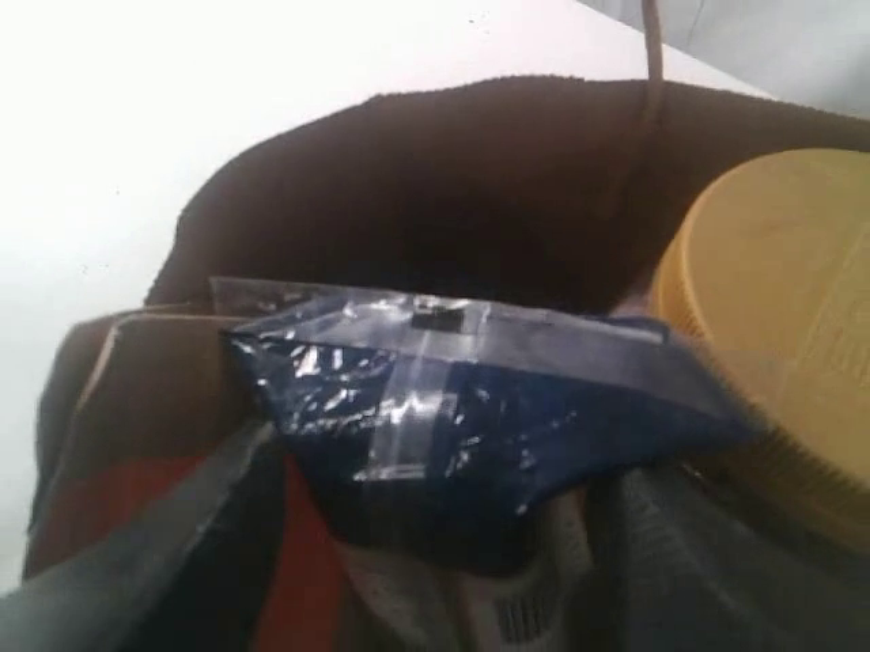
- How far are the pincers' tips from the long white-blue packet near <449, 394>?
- Approximately 2.4 centimeters
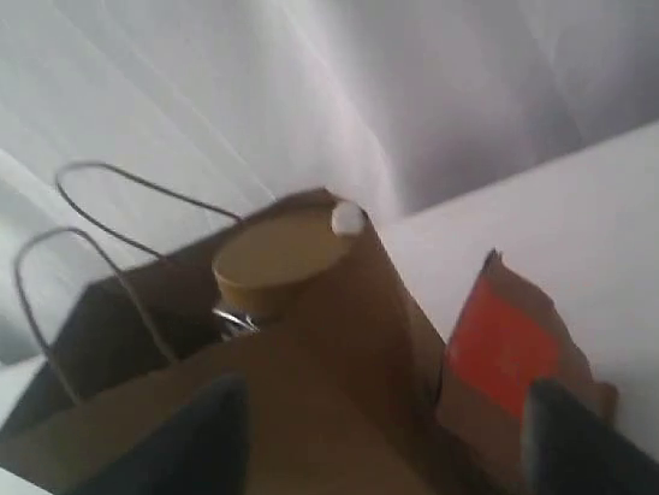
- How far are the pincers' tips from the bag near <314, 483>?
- Approximately 27.7 centimeters
